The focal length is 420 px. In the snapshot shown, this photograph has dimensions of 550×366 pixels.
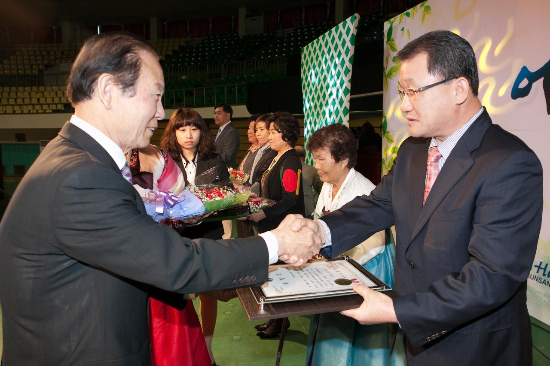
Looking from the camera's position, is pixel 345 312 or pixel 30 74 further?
pixel 30 74

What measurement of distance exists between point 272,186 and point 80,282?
2594mm

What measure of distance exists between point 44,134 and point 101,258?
18.1 meters

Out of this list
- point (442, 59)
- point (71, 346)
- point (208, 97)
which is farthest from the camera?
point (208, 97)

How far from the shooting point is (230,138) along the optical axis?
6.25 m

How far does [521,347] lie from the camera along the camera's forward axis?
55.7 inches

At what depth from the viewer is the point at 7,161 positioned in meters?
14.6

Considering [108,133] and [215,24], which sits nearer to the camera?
[108,133]

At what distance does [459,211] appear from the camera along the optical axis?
1.37m

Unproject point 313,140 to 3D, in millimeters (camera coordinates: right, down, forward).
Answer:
(264, -292, 2848)

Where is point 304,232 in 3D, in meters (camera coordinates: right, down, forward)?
(0.12, 0.20, 1.67)

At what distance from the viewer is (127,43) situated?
47.8 inches

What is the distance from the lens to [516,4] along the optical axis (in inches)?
115

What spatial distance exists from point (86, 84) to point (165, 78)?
16.7 metres

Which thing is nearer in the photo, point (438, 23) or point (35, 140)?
point (438, 23)

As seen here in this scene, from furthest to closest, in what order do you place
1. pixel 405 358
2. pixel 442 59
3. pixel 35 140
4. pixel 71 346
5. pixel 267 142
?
pixel 35 140 > pixel 267 142 > pixel 405 358 > pixel 442 59 > pixel 71 346

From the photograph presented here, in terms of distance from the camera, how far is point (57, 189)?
1.05m

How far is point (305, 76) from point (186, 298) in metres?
4.05

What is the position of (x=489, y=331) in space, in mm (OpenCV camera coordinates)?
(716, 496, 1388)

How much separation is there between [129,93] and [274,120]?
2772 millimetres

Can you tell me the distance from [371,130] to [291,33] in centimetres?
948

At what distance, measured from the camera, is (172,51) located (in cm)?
1941

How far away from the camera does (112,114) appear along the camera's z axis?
122 centimetres
